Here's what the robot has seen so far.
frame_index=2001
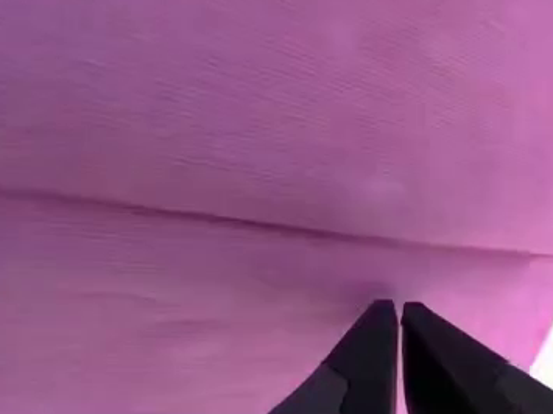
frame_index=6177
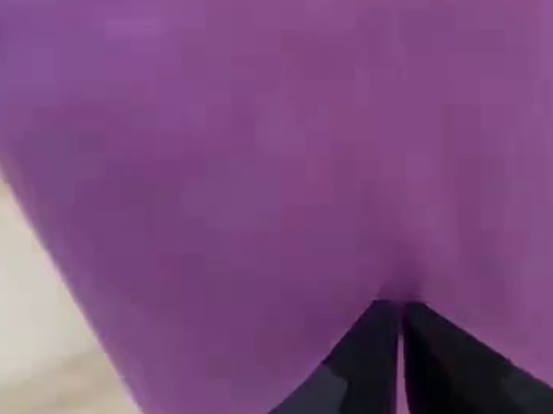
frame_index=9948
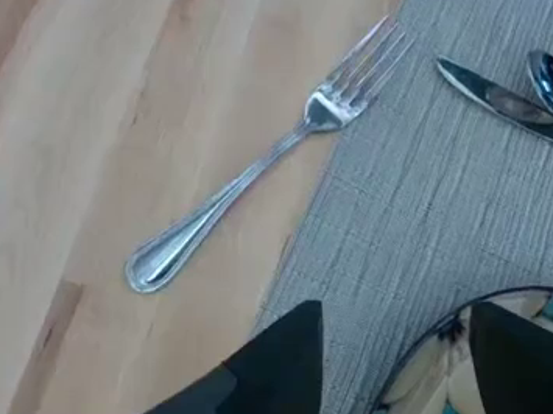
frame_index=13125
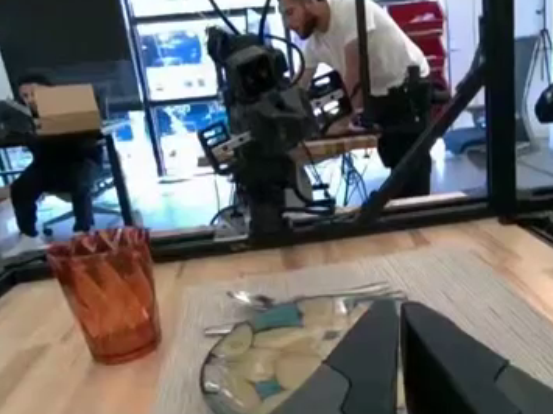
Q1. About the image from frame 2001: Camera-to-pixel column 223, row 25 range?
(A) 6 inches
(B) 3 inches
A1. B

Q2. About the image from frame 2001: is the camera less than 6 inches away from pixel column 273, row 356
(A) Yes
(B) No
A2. A

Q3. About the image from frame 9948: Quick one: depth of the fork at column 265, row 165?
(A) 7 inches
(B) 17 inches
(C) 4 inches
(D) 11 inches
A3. D

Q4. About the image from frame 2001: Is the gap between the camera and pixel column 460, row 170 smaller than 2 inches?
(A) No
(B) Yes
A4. A

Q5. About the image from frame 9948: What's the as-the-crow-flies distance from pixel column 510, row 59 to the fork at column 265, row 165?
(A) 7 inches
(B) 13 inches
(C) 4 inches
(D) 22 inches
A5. A

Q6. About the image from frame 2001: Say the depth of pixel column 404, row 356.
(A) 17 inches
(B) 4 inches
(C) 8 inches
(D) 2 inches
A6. B

